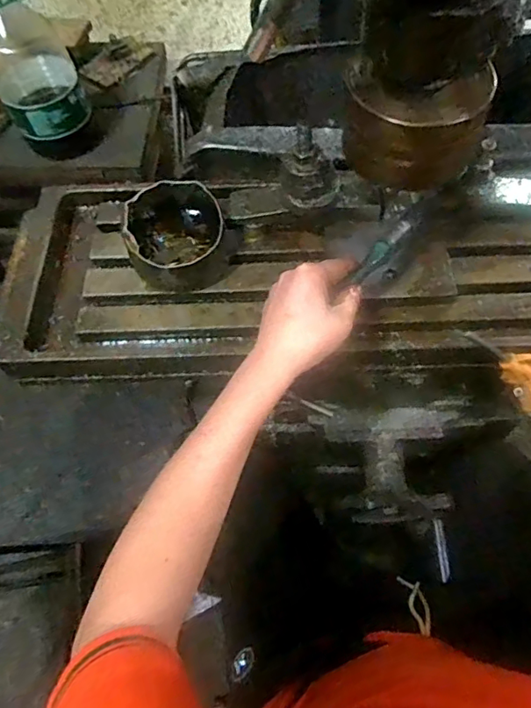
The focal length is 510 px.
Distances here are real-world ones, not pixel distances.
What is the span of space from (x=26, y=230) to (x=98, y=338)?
17.9 centimetres

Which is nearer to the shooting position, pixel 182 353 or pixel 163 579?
pixel 163 579

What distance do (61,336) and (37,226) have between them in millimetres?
142

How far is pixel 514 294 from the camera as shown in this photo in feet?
1.757

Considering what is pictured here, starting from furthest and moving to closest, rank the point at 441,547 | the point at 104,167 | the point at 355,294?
the point at 104,167, the point at 441,547, the point at 355,294

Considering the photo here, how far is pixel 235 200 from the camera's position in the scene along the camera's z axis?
0.575 m

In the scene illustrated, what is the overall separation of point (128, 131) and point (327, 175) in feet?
3.423

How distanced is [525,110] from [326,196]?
49.8cm

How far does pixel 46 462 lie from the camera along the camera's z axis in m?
1.444

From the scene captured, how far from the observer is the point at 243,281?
571mm

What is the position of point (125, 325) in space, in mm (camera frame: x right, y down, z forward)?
(-146, -30, 552)

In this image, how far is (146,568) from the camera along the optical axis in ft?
1.120

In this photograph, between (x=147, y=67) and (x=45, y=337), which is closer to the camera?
(x=45, y=337)

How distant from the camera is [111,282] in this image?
58.6 cm

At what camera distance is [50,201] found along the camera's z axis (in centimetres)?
63.9

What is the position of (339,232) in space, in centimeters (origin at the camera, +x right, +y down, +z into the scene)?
(8.2, -13.6, 56.5)

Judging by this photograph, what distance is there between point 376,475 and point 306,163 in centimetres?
39.0

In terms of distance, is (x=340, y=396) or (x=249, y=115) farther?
(x=249, y=115)

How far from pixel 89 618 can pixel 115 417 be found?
114.9 cm

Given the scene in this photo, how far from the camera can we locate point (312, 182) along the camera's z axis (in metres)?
0.518

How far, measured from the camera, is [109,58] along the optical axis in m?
1.369

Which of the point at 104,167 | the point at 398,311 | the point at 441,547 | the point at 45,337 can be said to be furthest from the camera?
the point at 104,167

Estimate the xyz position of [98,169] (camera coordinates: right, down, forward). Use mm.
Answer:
(-411, -459, 1293)
